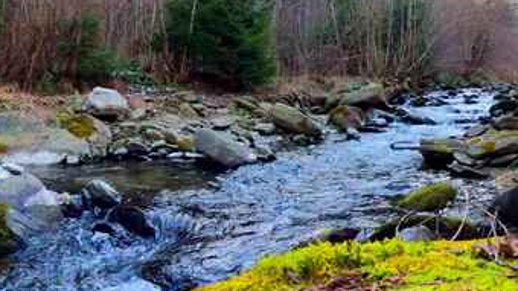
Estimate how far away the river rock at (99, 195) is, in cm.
576.6
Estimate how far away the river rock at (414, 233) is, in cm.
331.2
